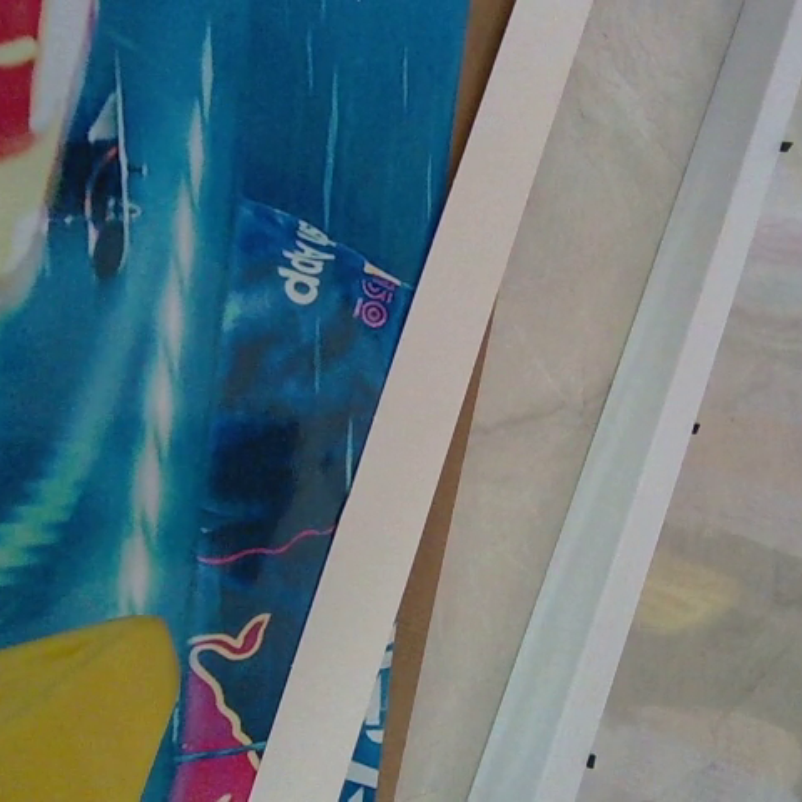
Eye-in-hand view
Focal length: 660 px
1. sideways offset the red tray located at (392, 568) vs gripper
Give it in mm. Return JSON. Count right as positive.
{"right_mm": null}
